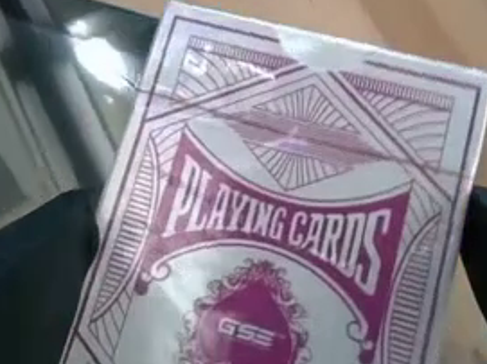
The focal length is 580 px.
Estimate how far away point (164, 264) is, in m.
0.10
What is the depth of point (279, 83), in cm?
11.1
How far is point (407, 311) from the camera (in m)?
0.10
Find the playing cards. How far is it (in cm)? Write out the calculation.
Position in the image: (274, 234)
Endpoints: (98, 218), (445, 296)
Apparent size = sqrt((445 - 98)**2 + (296 - 218)**2) = 356 px
True size ~ 6.3 cm
Depth = focal length * true size / apparent size = 580 * 6.3 / 356 = 10.3 cm
